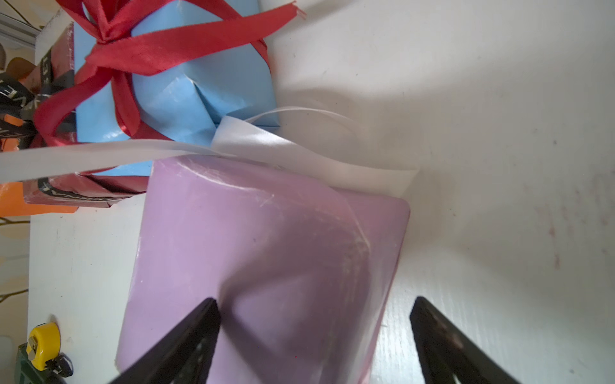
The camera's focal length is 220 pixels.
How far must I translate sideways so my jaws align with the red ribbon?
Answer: 10.5 cm left.
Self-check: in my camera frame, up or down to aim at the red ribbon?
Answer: Up.
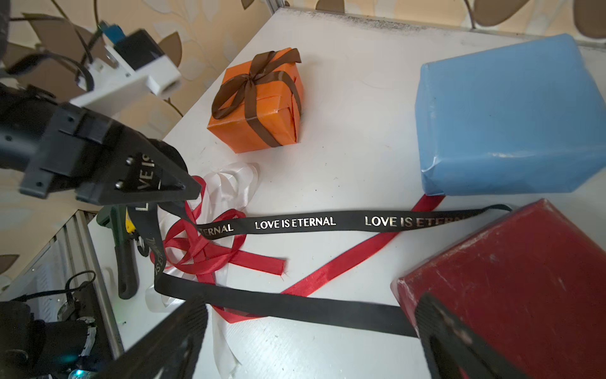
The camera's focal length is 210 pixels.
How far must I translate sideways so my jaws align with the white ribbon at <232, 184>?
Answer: 13.9 cm left.
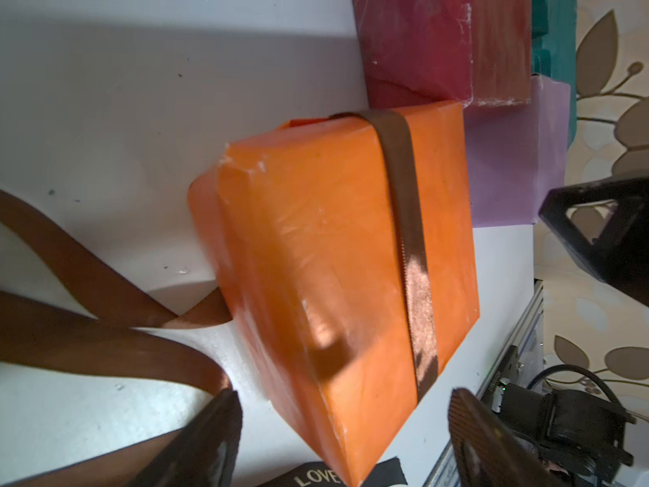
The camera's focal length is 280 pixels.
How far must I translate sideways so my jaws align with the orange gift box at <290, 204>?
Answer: 1.8 cm left.
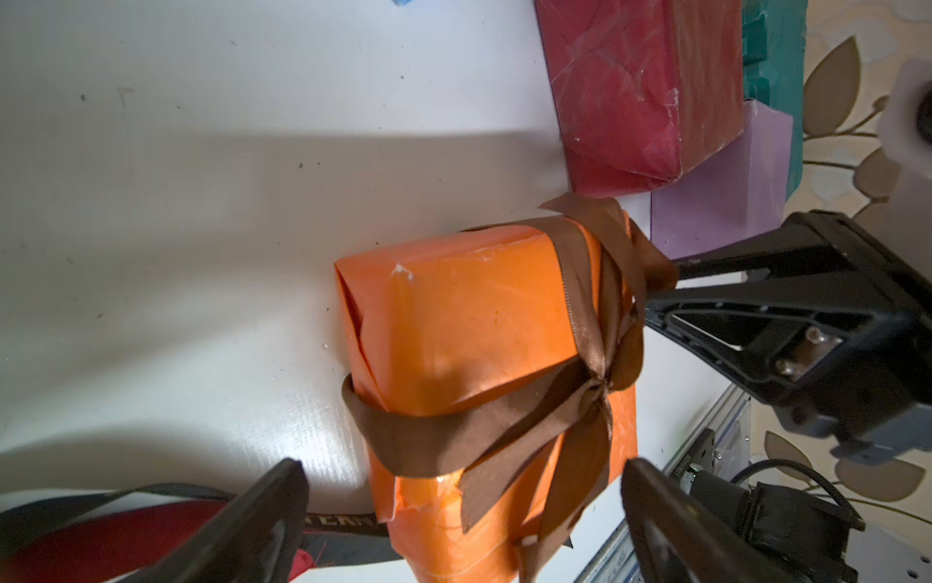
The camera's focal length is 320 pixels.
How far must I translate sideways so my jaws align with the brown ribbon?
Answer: 0.9 cm right.
